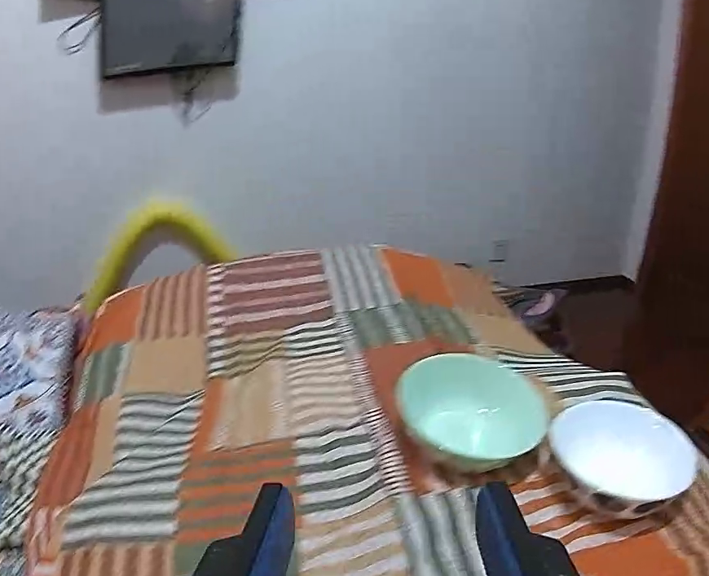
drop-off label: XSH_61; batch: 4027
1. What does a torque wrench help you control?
A torque wrench helps you control how tightly a bolt or nut is turned.
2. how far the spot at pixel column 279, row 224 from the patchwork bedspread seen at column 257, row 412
roughly 112.3 cm
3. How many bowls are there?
There are two bowls.
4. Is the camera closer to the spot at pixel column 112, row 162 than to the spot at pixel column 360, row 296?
no
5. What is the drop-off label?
The drop-off label is XSH_61.
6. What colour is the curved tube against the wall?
The curved tube is yellow.
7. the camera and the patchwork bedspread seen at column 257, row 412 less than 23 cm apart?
no
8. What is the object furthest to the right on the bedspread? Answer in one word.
Bowl
